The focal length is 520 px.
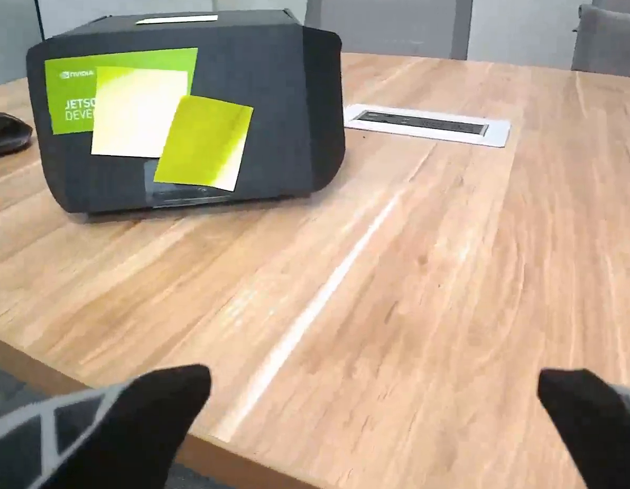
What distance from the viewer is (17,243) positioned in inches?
17.53

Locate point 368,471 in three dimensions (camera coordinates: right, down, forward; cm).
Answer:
(2.4, 10.7, 23.8)

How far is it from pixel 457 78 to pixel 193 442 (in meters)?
0.899

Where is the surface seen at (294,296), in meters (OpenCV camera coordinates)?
(-0.016, 0.036, 0.364)

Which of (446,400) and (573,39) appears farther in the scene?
(573,39)

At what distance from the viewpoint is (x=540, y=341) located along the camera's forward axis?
1.013 feet

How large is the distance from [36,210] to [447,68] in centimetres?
87.1

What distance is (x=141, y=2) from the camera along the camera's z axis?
8.584 ft

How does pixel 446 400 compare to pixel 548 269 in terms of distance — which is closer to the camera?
pixel 446 400

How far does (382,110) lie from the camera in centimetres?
77.4

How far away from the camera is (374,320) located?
337 mm

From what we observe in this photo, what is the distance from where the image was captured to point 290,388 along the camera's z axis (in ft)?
0.945

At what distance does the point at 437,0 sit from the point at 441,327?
1.108 m

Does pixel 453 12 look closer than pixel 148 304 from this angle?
No

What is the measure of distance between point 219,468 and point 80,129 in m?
0.317

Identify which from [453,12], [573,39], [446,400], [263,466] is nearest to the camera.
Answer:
[263,466]

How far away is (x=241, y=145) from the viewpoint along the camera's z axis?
0.459m

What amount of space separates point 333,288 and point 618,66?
1.085 m

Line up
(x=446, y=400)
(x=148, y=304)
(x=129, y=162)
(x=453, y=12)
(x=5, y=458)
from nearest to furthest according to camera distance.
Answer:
(x=5, y=458)
(x=446, y=400)
(x=148, y=304)
(x=129, y=162)
(x=453, y=12)

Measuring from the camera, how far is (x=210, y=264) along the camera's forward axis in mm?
406

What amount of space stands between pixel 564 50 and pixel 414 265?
2.665 metres

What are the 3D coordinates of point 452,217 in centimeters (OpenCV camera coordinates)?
(12.5, -2.5, 46.1)

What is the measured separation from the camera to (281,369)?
30.2 centimetres
